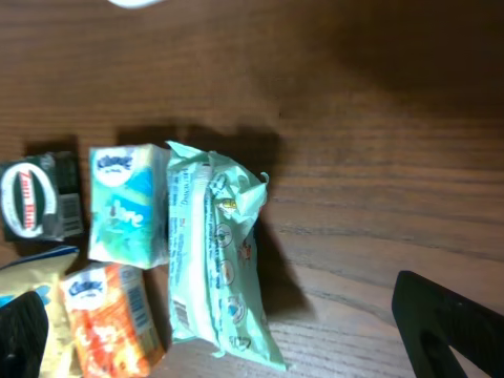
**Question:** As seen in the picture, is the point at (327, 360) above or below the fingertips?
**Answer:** below

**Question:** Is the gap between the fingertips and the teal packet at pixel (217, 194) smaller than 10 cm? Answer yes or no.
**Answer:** yes

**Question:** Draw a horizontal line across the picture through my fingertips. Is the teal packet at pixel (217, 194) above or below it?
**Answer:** above

